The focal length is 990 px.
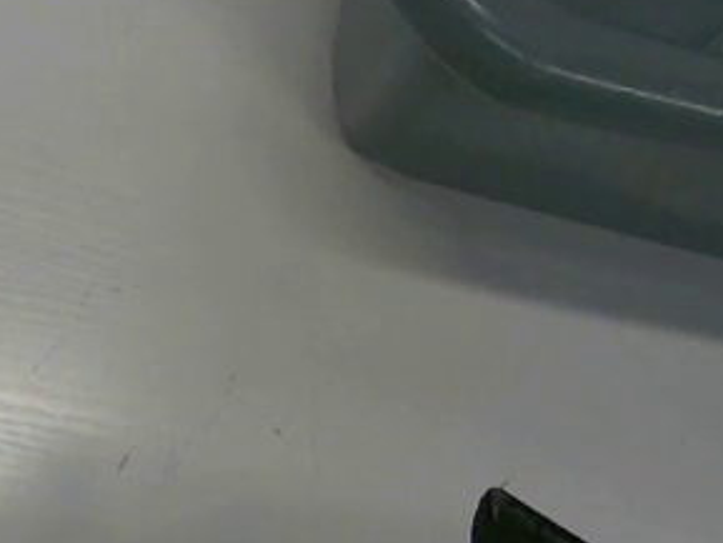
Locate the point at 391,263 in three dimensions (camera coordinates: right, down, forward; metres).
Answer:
(0.009, -0.002, 0.337)

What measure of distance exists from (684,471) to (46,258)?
230 mm

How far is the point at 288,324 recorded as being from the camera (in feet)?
1.053

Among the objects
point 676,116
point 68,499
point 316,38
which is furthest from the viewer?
point 316,38

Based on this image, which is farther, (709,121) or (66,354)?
(66,354)

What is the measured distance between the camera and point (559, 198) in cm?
34.0

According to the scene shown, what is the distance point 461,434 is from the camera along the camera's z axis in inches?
13.06

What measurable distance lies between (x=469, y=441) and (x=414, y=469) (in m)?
0.022

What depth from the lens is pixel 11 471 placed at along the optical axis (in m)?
0.283

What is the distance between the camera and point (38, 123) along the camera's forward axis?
30.9 centimetres

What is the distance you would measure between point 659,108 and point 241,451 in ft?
0.534

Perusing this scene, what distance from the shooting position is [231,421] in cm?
30.8

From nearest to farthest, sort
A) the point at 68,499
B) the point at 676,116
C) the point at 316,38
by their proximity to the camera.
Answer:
the point at 676,116 → the point at 68,499 → the point at 316,38

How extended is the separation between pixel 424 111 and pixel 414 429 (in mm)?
104

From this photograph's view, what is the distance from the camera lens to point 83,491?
28.9 cm

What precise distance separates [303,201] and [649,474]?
15.2cm

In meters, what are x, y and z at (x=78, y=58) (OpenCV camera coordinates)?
(-0.091, -0.068, 0.317)

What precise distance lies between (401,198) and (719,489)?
15.2 centimetres

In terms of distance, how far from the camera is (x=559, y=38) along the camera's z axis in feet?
0.661

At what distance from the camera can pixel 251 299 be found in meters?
0.319

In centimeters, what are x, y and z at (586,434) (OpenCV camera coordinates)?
(7.6, 5.7, 34.6)

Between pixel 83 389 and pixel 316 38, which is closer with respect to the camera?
pixel 83 389
